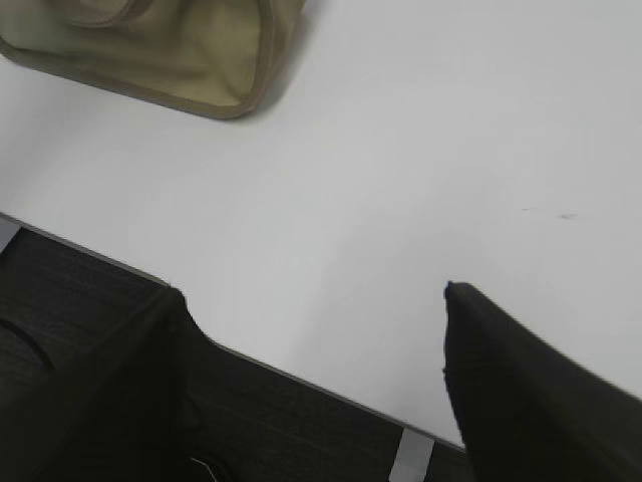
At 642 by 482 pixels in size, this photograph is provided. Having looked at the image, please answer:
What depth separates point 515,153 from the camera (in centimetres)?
36.9

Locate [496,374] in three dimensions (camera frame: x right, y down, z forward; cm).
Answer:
(3.2, 2.8, 9.1)

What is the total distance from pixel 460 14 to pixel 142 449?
43.6cm

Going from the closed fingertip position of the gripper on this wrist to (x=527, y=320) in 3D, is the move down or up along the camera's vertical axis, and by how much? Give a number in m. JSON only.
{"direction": "down", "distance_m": 0.036}

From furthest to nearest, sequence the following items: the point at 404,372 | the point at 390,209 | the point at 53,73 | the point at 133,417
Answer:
the point at 53,73, the point at 390,209, the point at 404,372, the point at 133,417

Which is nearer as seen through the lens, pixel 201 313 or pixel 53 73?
pixel 201 313

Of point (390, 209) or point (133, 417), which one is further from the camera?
point (390, 209)

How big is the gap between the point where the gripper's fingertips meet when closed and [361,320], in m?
0.192

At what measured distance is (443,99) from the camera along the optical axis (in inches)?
15.35

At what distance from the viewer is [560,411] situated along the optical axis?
0.070 metres

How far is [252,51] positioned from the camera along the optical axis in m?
0.345

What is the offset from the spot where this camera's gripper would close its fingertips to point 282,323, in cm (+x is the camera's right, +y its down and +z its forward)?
(-2.4, 3.7, 18.5)

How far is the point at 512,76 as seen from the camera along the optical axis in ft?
1.320

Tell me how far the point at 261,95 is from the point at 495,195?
0.606 ft

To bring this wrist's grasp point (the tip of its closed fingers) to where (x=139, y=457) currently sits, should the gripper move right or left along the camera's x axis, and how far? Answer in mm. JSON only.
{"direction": "left", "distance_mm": 32}

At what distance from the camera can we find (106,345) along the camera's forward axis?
91 mm

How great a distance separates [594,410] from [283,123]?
1.081ft

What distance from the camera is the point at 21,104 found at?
377 mm

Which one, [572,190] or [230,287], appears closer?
[230,287]

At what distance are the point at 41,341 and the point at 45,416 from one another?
4.098ft

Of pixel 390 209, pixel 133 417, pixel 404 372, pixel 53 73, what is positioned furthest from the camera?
pixel 53 73

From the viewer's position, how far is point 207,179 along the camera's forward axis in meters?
0.351

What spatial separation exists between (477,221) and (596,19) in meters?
0.240

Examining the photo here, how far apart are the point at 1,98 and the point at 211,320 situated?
24.6cm

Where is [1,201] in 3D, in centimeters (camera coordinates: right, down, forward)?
(-22.0, -1.5, 33.9)

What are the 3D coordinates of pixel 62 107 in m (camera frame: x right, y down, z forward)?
(-0.197, -0.087, 0.376)

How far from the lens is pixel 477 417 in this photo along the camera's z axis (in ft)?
0.330
